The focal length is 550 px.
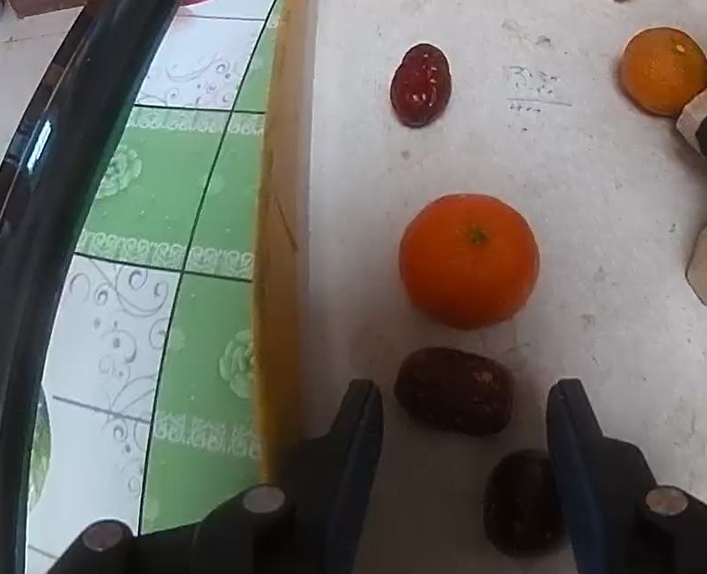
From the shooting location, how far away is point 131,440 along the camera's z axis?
5.73 inches

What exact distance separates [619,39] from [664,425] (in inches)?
5.80

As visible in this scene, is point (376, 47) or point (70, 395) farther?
point (376, 47)

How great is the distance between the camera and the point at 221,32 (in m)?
0.197

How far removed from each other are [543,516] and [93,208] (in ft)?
0.535

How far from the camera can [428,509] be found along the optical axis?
0.130 metres

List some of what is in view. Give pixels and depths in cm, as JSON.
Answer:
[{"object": "red date", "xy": [421, 83], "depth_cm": 16.1}]

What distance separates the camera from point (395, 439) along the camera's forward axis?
138 millimetres

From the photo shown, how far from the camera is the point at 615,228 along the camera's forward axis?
15.5 cm

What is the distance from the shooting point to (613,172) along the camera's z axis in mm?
161

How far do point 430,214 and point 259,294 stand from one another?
0.047 metres

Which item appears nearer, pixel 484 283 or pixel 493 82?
pixel 484 283

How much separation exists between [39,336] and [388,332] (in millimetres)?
111

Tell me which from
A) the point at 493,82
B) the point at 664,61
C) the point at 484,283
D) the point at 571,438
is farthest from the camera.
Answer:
the point at 493,82

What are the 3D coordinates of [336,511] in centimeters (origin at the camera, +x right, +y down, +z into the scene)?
(-0.4, 3.6, 8.4)

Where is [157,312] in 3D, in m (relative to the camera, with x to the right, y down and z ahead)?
(-0.059, 0.008, 0.158)

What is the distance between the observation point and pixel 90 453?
145 mm

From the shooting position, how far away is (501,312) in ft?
0.430
